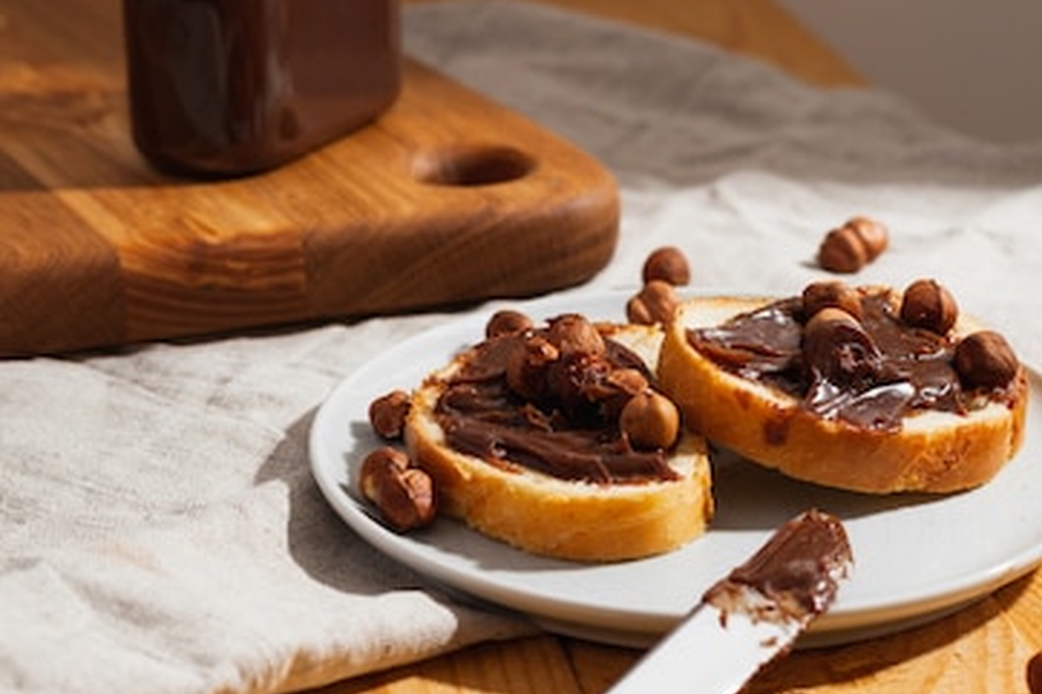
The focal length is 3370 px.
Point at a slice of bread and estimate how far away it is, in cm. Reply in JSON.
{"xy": [847, 387], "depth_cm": 83.9}
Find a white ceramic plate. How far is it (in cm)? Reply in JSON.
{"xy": [746, 511], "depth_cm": 83.7}
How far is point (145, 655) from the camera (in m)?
0.764
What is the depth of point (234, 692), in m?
0.756
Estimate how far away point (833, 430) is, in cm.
82.3
